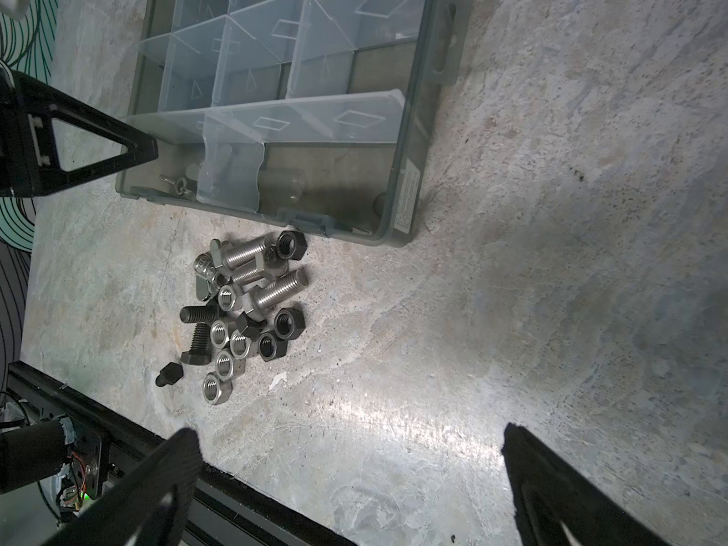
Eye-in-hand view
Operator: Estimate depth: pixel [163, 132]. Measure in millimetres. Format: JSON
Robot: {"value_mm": 291}
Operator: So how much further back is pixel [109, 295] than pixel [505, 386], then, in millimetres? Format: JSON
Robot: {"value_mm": 213}
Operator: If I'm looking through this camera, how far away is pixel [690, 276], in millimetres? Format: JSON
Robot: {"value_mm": 139}
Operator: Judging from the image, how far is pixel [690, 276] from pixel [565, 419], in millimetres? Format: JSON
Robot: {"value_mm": 79}
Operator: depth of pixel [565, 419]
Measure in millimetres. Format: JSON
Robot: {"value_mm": 156}
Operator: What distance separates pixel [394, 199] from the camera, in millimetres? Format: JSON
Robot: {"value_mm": 154}
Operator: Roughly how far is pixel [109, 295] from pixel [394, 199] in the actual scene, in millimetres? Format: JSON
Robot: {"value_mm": 417}
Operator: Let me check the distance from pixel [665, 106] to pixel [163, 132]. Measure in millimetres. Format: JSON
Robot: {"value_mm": 369}
